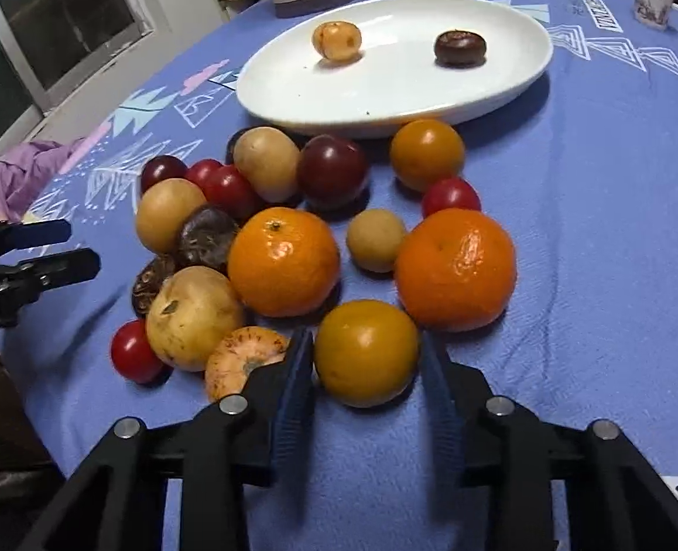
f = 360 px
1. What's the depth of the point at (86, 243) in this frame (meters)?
Roughly 0.251 meters
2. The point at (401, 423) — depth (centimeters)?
Roughly 12.3 centimeters
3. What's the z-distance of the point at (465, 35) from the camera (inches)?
Roughly 8.7 inches
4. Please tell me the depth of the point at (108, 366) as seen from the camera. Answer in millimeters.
Roughly 171 millimeters
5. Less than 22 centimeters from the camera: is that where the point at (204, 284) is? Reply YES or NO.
YES
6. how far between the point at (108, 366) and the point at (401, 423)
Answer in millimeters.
Roughly 161 millimeters
